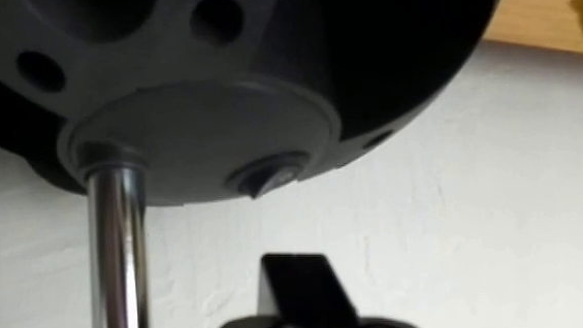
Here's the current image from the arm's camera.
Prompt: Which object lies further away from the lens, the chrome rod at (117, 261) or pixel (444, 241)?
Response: Pixel (444, 241).

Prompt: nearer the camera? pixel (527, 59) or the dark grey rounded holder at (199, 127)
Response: The dark grey rounded holder at (199, 127).

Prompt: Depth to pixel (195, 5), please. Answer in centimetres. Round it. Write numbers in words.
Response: Fifteen centimetres.

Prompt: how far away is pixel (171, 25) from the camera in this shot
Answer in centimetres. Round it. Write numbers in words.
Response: Fifteen centimetres.

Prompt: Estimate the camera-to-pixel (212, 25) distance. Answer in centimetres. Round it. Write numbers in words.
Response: Sixteen centimetres.

